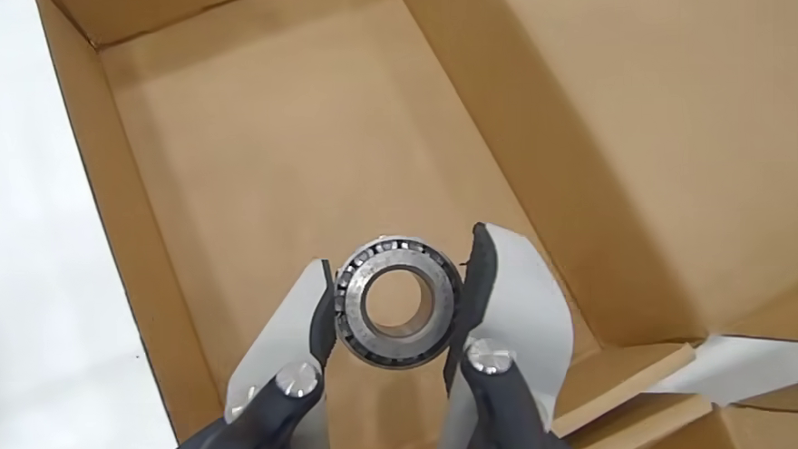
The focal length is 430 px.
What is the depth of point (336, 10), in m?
0.283
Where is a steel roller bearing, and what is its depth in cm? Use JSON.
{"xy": [405, 345], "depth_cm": 12.2}
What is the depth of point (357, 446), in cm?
22.1
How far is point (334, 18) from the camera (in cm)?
28.1
